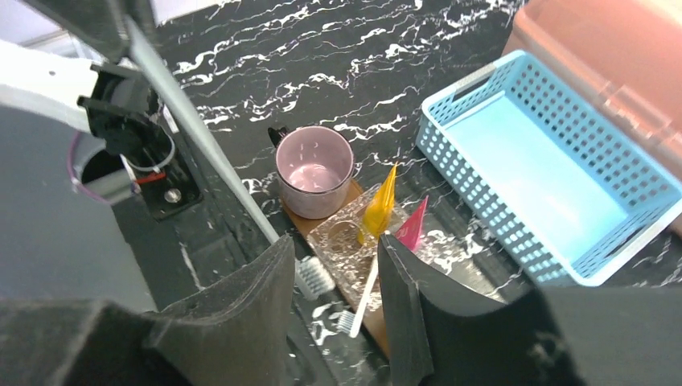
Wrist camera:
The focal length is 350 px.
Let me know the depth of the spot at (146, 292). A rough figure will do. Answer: Maybe 43 centimeters.
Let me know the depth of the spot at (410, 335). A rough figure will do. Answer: Maybe 8 centimeters.
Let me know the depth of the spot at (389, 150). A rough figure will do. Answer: Maybe 53 centimeters.
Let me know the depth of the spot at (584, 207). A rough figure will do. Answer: Maybe 50 centimeters.
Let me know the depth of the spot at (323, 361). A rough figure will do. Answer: Maybe 41 centimeters.
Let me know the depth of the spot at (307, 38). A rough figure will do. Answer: Maybe 62 centimeters.
